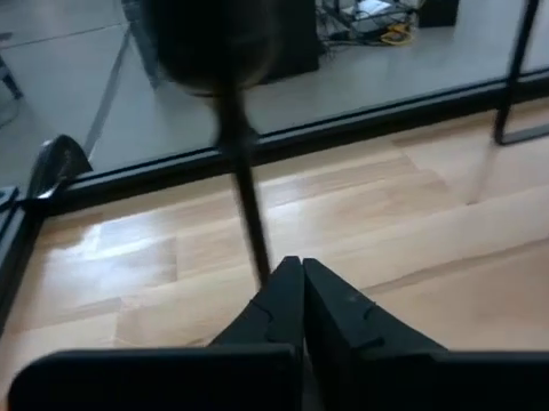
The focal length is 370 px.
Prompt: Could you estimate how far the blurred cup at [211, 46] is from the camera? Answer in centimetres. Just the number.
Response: 6.7

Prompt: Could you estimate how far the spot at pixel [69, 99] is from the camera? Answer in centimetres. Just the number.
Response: 297.4

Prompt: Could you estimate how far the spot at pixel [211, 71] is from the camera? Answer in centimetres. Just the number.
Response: 6.9

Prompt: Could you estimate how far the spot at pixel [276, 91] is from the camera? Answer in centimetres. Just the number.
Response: 238.4

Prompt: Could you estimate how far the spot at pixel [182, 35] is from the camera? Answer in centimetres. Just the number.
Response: 6.6

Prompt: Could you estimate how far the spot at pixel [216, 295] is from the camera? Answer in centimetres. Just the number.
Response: 21.2

